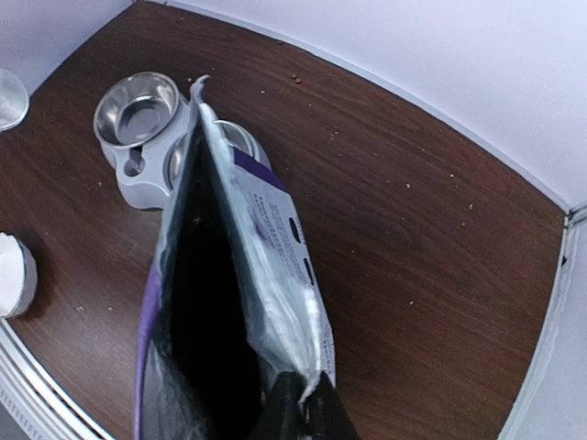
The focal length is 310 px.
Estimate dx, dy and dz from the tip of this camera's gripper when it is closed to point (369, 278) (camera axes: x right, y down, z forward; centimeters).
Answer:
(9.2, 2.4, 30.5)

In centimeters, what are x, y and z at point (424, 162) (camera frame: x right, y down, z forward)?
(20.1, -8.8, 46.3)

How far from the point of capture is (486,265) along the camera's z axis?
0.411m

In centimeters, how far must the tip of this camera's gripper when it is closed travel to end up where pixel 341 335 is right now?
29.8

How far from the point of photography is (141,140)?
1.242 feet

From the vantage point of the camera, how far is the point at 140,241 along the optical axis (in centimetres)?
39.4

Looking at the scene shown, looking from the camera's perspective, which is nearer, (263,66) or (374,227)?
(374,227)

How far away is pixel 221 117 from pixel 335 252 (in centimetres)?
27.3

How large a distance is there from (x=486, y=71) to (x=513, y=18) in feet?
0.344

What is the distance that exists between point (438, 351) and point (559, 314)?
0.897 feet

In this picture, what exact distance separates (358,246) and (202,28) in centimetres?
53.5

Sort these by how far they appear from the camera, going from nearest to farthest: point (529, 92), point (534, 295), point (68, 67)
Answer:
point (529, 92)
point (534, 295)
point (68, 67)

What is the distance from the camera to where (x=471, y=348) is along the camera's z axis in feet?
1.208

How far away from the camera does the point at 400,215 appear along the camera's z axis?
1.408ft

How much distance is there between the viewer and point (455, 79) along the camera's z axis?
44.0cm

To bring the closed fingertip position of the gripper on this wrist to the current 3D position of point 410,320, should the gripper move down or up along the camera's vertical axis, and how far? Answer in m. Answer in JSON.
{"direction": "down", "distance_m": 0.081}

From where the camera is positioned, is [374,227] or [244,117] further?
[244,117]

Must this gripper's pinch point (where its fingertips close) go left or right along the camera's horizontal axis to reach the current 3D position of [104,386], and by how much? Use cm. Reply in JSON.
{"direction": "left", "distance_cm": 26.5}

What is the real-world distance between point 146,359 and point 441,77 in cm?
55.1

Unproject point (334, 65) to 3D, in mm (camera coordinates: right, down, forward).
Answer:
(67, -280, 524)

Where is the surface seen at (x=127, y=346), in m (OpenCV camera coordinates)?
(-0.226, 0.171, 0.345)

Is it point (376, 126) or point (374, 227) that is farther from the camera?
point (376, 126)

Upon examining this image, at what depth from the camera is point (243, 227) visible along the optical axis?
0.086m

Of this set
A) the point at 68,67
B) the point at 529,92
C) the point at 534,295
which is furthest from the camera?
the point at 68,67

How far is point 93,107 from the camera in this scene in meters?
0.469

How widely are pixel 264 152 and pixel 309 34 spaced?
291 mm

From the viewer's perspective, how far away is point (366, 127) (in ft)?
1.567
